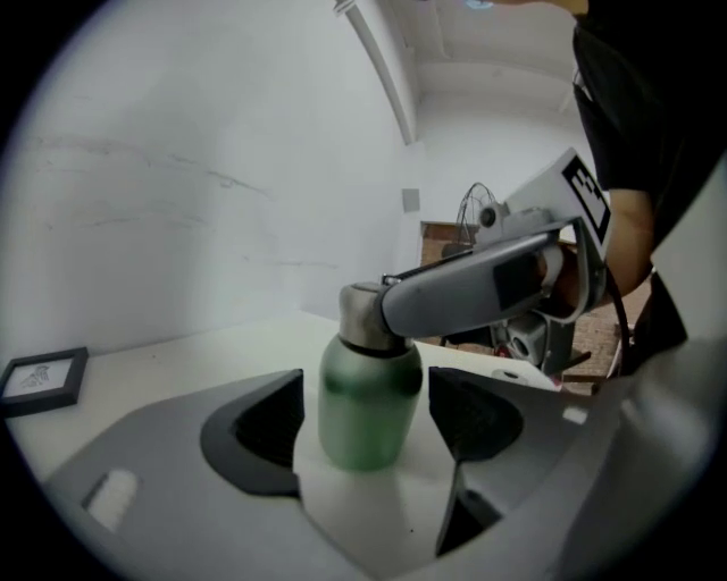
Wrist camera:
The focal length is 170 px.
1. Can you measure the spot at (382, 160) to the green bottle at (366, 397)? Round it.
113 centimeters
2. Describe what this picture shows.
A green bottle with a silver cap stands on a white table between two gripper jaws, while a second gripper held by a person reaches its top and a small framed picture lies to the left.
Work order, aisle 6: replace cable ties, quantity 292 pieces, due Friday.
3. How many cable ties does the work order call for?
292 pieces
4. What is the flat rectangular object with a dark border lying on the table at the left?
It is a small picture frame with a drawing in it.
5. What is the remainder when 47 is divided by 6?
The remainder is 5
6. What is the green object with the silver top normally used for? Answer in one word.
Drinking
